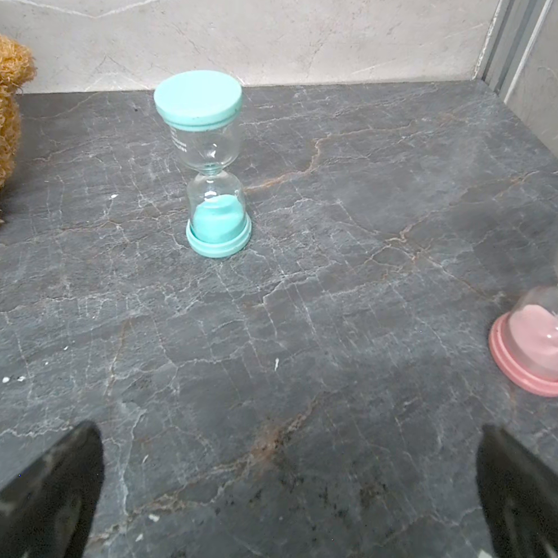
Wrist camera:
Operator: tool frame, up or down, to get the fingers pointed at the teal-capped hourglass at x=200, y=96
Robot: It's up in the gripper's frame.
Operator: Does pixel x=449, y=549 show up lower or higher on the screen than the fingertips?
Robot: In the photo, pixel x=449, y=549 appears lower than the fingertips.
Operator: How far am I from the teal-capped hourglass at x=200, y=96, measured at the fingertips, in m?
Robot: My estimate: 0.153 m.
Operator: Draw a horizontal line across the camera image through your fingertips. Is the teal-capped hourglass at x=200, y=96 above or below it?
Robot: The teal-capped hourglass at x=200, y=96 appears above the fingertips in the camera image.
